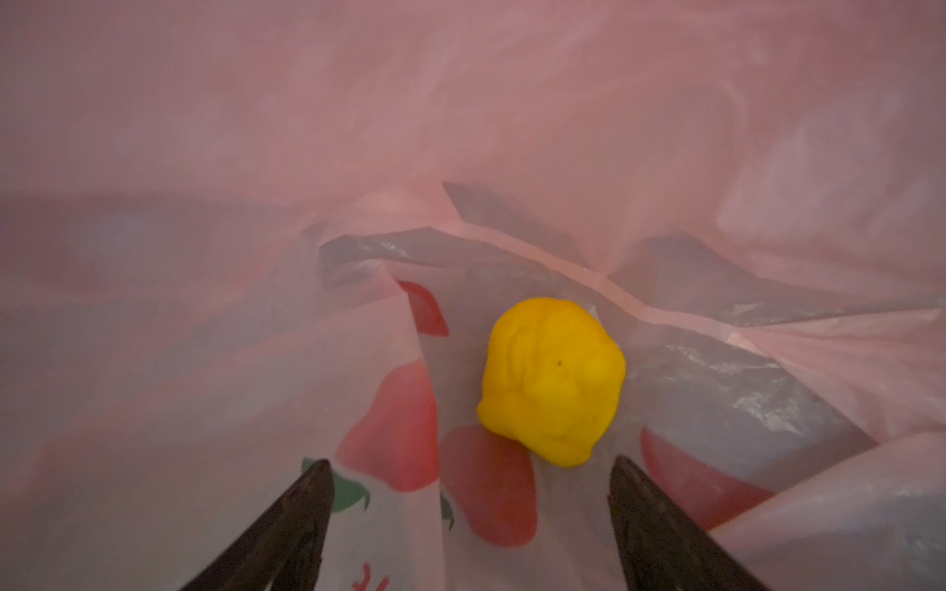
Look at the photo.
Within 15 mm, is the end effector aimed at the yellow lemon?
No.
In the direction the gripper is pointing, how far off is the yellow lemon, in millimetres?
Roughly 47 mm.
